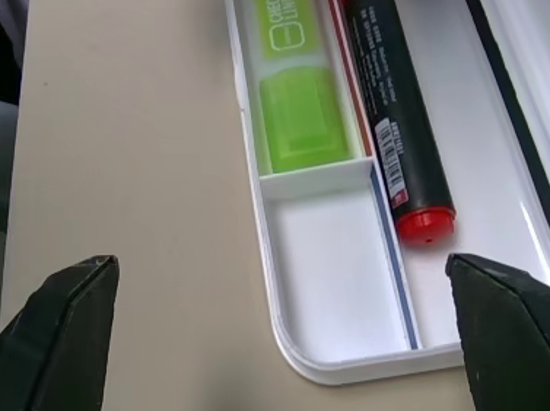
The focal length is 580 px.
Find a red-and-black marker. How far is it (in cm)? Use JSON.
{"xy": [394, 96], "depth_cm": 17.9}
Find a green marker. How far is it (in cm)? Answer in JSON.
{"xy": [292, 56], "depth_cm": 19.4}
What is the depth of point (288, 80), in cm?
19.1
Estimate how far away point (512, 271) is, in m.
0.106
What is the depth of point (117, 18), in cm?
23.3
